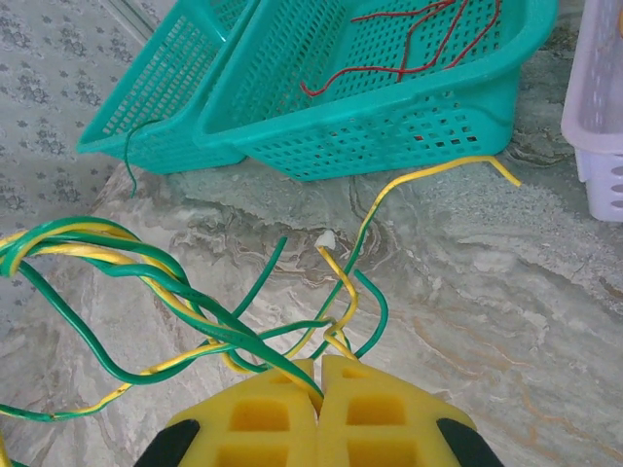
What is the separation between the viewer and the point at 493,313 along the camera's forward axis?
22.2 centimetres

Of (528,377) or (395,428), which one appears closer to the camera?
(395,428)

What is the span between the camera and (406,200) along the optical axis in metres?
0.299

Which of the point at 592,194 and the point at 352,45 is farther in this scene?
the point at 352,45

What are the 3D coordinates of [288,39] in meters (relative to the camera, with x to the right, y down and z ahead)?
(-0.026, -0.208, 0.403)

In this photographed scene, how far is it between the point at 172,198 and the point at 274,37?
9.69 inches

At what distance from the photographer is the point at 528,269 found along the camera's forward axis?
224mm

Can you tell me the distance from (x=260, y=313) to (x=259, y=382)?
9.73 inches

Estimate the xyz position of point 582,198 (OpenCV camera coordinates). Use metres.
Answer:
(0.163, -0.021, 0.228)

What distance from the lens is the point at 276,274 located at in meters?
0.332

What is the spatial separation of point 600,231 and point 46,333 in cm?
61.5

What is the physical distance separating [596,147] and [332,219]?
0.668ft

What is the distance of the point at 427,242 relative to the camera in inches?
10.62

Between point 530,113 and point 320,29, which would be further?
point 320,29

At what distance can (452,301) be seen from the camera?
23.9 cm

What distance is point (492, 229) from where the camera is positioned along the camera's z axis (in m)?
0.249

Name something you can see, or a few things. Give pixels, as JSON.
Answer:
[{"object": "cables", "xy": [195, 294]}]

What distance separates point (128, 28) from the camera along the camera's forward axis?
2.436 ft
